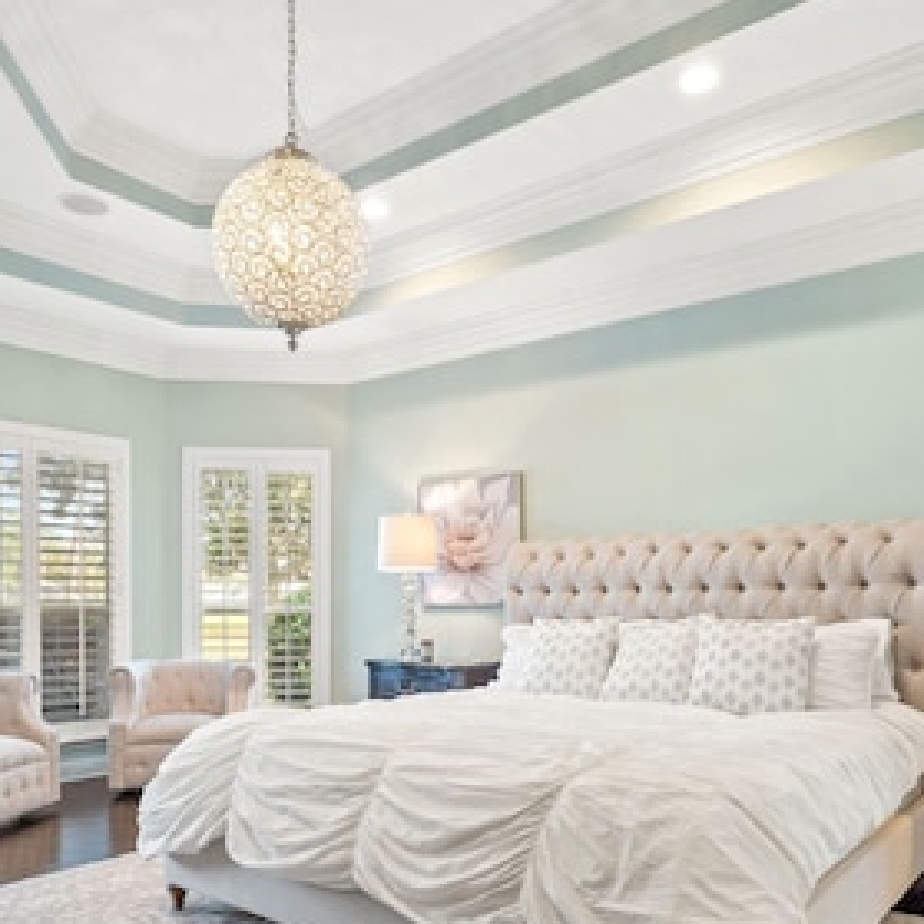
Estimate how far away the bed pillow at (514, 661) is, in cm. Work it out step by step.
Opposite edges: (520, 622), (510, 690)
Real size ≈ 35.5 cm
Size in the image = sqrt((520 - 510)^2 + (690 - 622)^2) = 69 px
Focal length ≈ 890 px
Depth = focal length * real size / size in the image = 890 * 35.5 / 69 = 457.9 cm
